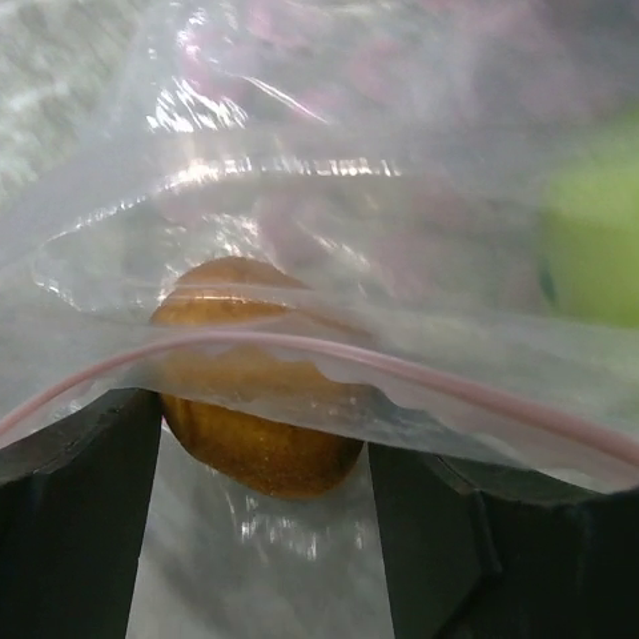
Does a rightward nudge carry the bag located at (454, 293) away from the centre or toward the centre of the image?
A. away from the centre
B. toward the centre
A. away from the centre
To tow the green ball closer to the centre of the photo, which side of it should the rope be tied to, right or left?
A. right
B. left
B. left
